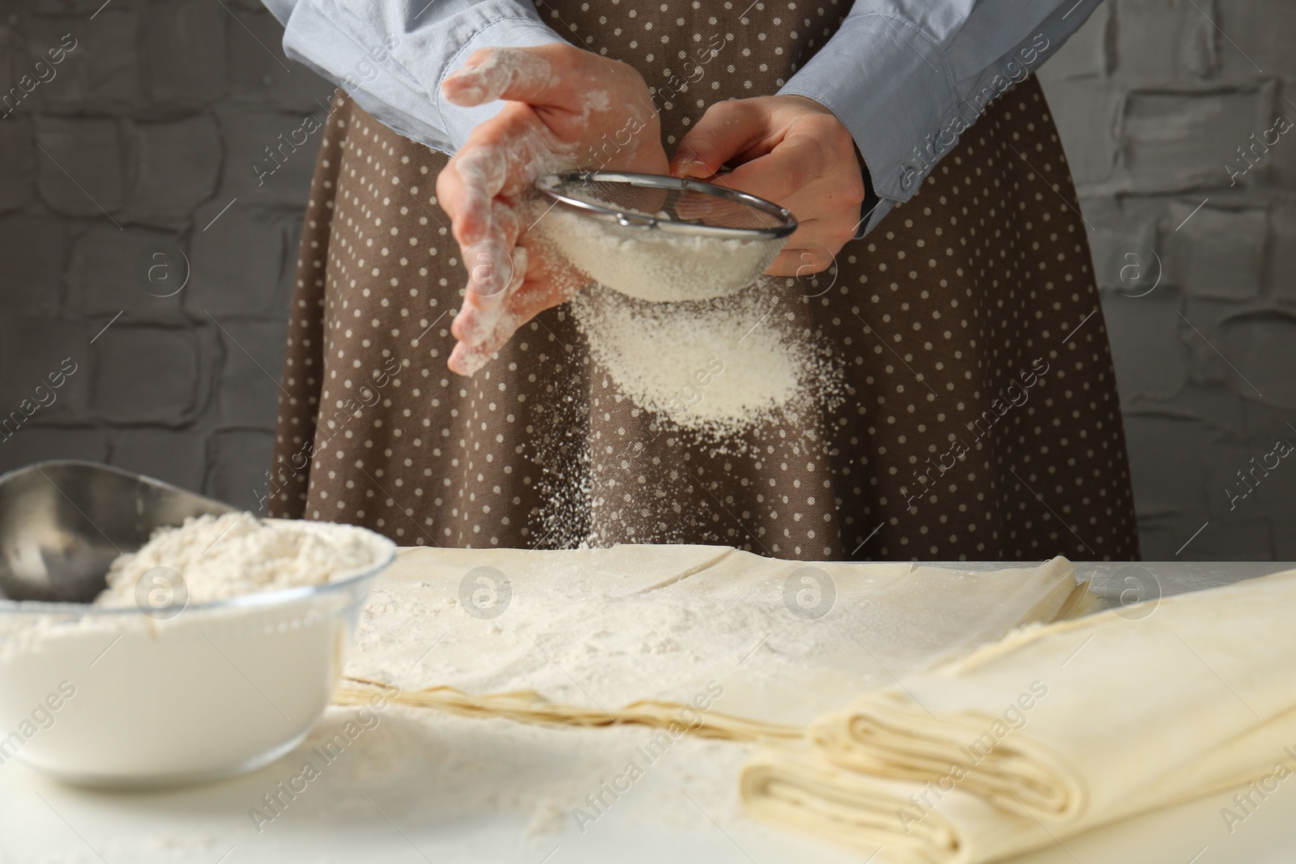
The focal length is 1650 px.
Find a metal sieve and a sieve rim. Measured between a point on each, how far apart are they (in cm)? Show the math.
Metal sieve: pixel (665, 231), depth ≈ 71.5 cm
Sieve rim: pixel (658, 223), depth ≈ 70.0 cm
Gap across the image ≈ 0.4 cm
Depth gap = 71.5 − 70.0 = 1.5 cm
Straight-line distance = √(gap across the image² + depth gap²) = √(0.4² + 1.5²) = 1.6 cm
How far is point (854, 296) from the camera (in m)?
0.959
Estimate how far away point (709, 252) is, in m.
0.732
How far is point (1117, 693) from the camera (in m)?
0.530
